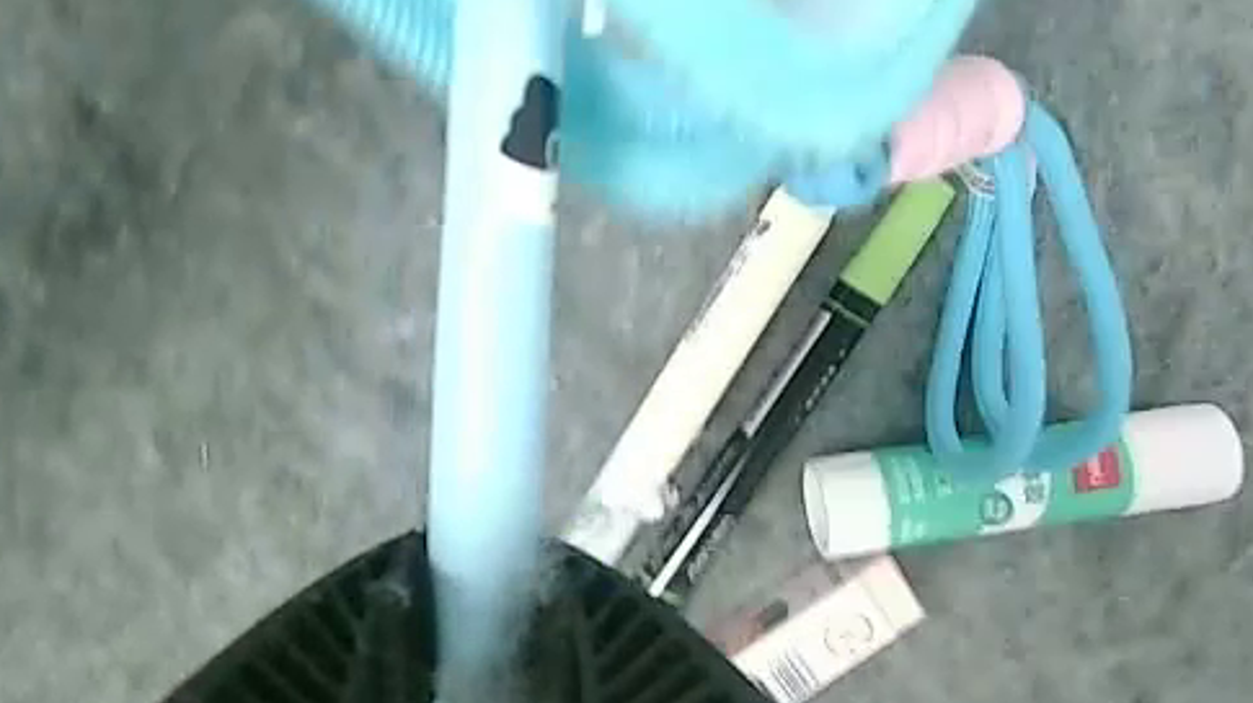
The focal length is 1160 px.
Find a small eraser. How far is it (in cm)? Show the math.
Pixel: (825, 631)
Edges: (790, 579), (849, 667)
Size in the image = √((849 - 790)² + (667 - 579)²) = 106 px
Physical size ≈ 2.2 cm
Depth = focal length · physical size / size in the image = 1160 · 2.2 / 106 = 24.1 cm
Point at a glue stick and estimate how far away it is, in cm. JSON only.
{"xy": [1021, 479], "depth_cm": 22.8}
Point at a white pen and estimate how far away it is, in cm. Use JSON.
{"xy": [709, 378], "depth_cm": 22.4}
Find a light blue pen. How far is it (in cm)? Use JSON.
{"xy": [492, 290], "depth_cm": 11.7}
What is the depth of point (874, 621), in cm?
23.2
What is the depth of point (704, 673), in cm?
11.0
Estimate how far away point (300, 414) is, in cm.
23.0
